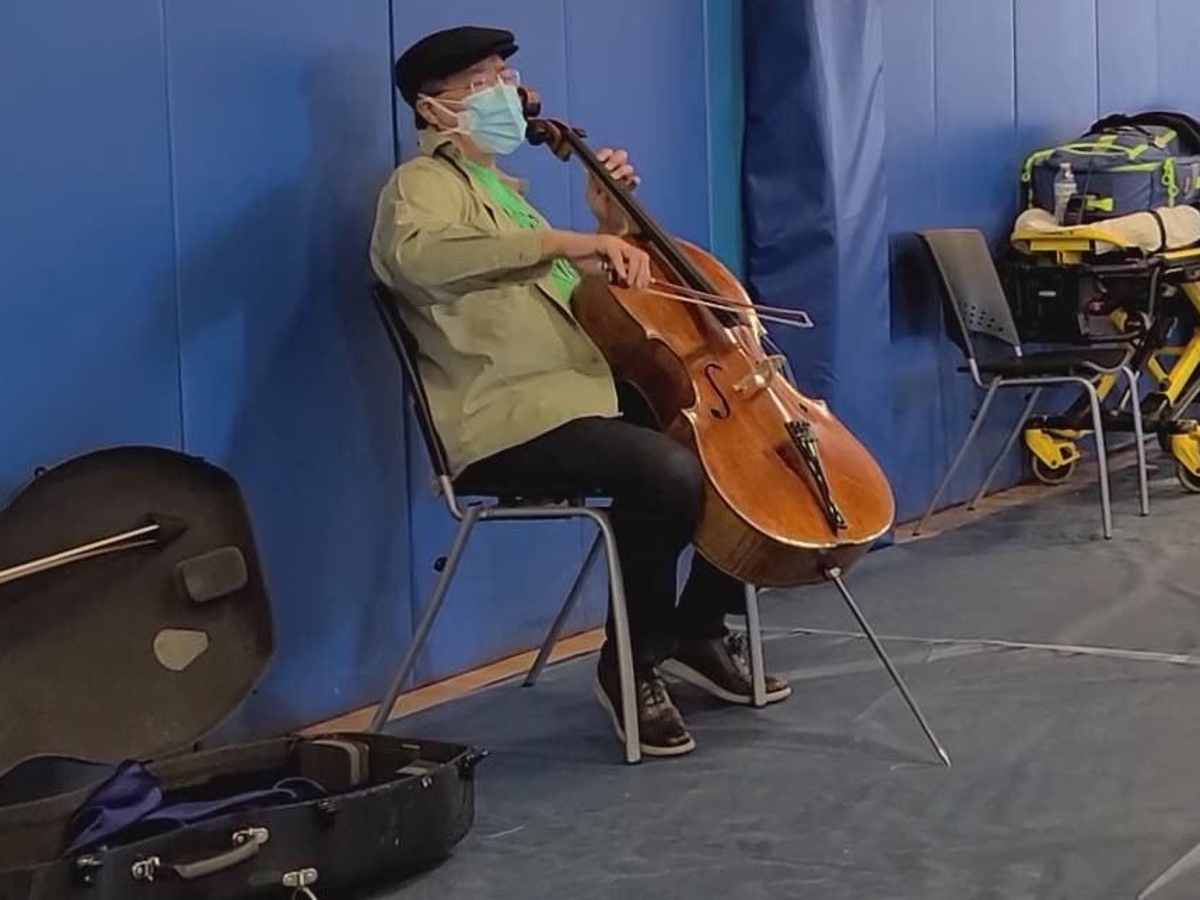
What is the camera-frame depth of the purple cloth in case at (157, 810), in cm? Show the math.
Edges: (64, 847), (322, 789)
Physical size parallel to the image plane: about 35.7 cm
Size in the image = sqrt((322 - 64)^2 + (847 - 789)^2) = 264 px
Focal length: about 1970 px
Distance = focal length * physical size / size in the image = 1970 * 35.7 / 264 = 266.4 cm
